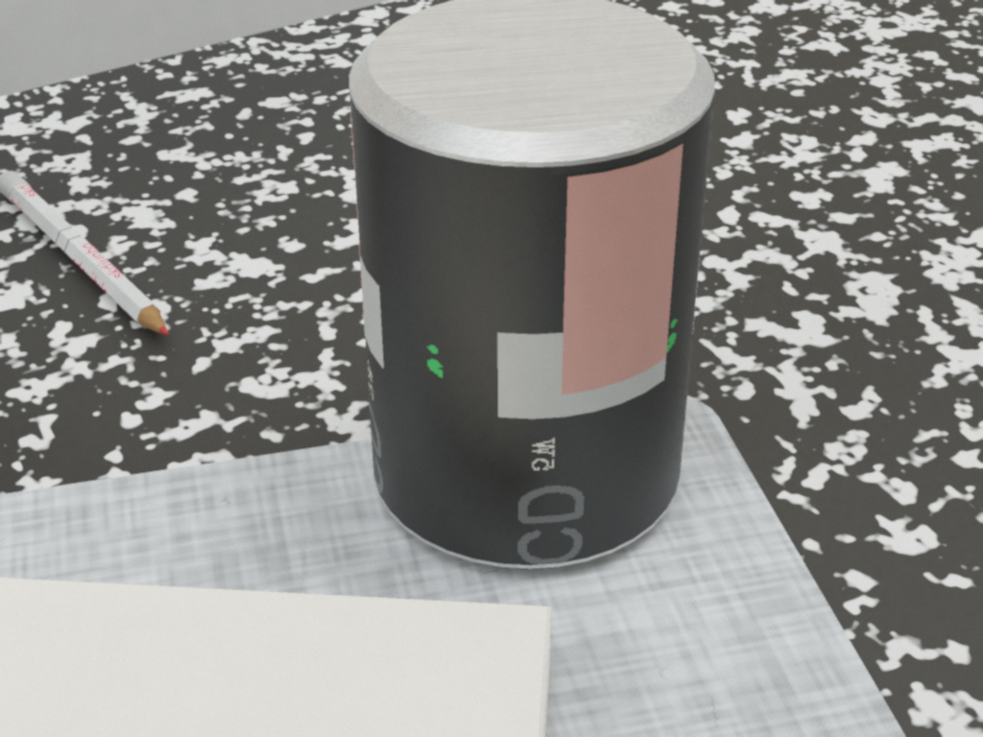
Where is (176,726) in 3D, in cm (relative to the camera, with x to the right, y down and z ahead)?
(-5.8, 6.6, 28.3)

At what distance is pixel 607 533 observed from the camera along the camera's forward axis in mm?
340

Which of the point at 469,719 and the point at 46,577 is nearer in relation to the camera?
the point at 469,719

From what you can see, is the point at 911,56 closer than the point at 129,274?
No

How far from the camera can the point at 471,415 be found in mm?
318

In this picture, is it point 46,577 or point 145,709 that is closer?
point 145,709

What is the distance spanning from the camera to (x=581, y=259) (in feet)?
0.97

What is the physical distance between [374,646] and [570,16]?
0.450 ft

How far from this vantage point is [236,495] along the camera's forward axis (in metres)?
0.37

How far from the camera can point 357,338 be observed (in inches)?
16.71

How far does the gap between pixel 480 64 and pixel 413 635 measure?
11.4 cm

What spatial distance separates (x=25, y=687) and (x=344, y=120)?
28.4 cm

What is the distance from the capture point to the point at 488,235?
0.955 feet

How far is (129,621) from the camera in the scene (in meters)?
0.30

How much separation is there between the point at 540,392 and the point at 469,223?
0.04 m

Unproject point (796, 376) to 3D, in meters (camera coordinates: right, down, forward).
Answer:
(0.082, 0.002, 0.409)

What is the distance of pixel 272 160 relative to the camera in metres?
0.51

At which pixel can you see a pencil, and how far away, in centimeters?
[83, 252], 44.7 centimeters
